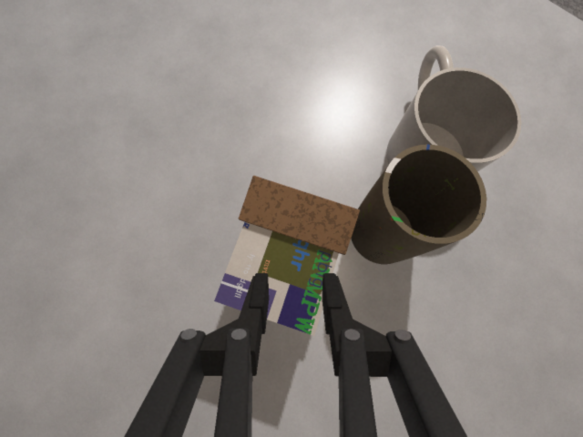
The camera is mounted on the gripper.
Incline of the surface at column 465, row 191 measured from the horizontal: 90 deg
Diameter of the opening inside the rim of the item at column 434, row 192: 54 millimetres
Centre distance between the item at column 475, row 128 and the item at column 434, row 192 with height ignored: 87 millimetres
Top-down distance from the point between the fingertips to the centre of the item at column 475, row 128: 184 millimetres
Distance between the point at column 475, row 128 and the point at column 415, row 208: 93 millimetres
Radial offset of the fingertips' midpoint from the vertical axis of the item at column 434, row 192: 101 millimetres
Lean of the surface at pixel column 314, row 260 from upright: 90 deg
